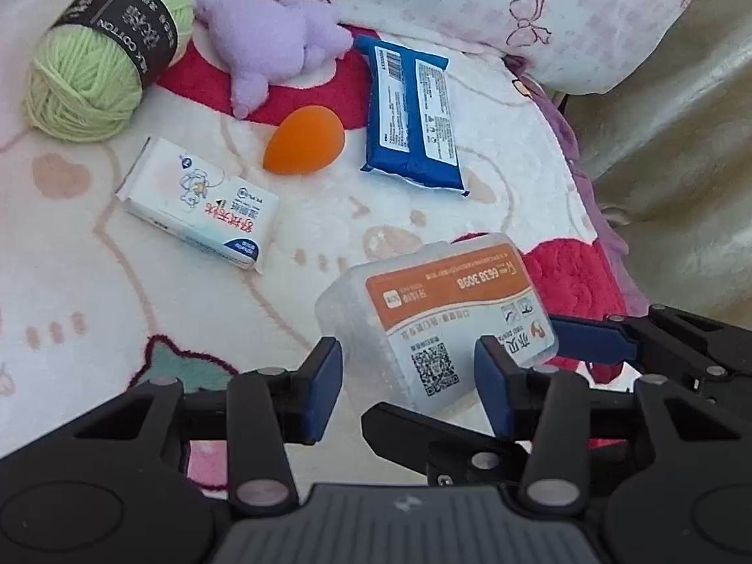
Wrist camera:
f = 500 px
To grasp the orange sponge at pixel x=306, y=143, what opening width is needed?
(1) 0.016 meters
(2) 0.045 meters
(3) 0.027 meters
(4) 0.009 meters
2
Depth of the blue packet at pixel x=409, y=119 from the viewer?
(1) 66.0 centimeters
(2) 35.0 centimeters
2
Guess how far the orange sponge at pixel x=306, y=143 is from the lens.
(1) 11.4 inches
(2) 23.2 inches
1
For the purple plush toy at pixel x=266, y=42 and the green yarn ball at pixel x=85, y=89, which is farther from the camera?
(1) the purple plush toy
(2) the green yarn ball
1
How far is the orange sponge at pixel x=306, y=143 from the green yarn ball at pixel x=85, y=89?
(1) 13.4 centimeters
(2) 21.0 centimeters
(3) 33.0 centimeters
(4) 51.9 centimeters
1
